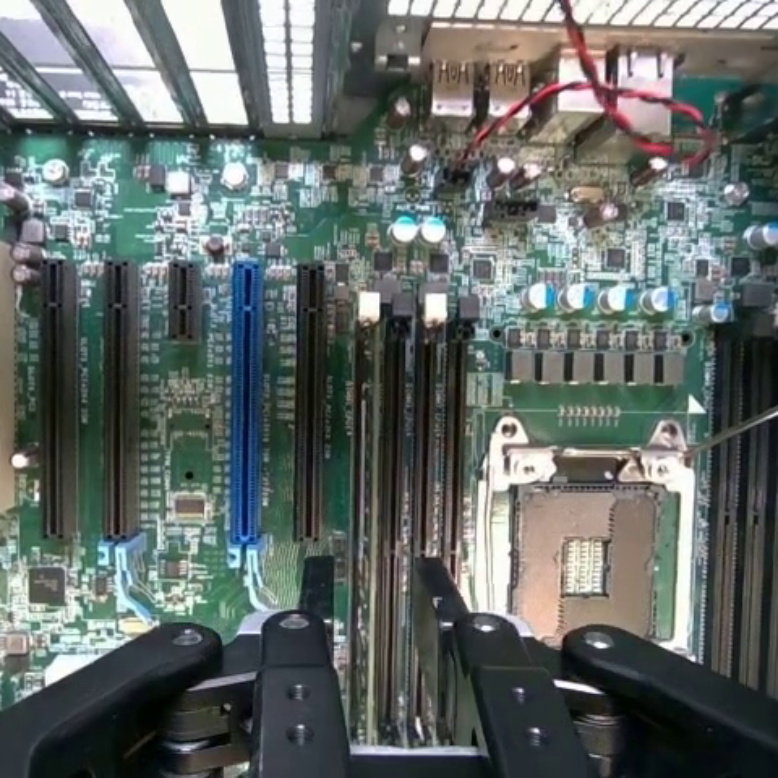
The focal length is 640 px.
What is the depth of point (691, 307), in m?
0.218
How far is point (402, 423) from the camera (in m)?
0.213
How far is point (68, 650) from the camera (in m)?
0.214
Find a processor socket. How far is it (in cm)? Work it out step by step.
Position in the image: (587, 559)
Endpoints: (475, 533), (695, 537)
Size in the image = sqrt((695 - 475)^2 + (537 - 533)^2) = 220 px
Actual size ≈ 7.8 cm
Depth = focal length * actual size / size in the image = 640 * 7.8 / 220 = 22.7 cm
